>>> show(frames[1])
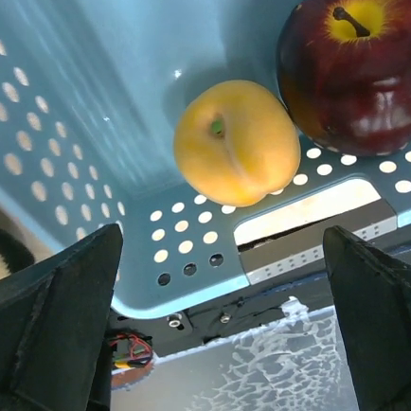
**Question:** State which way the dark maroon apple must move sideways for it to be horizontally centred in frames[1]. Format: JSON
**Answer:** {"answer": "left"}

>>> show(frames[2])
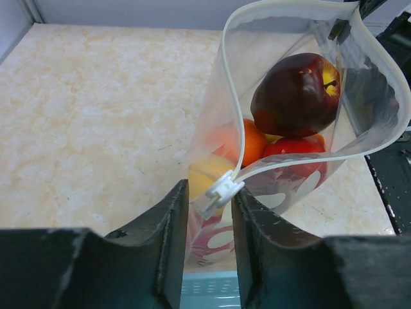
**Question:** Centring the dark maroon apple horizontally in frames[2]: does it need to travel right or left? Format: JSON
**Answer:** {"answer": "left"}

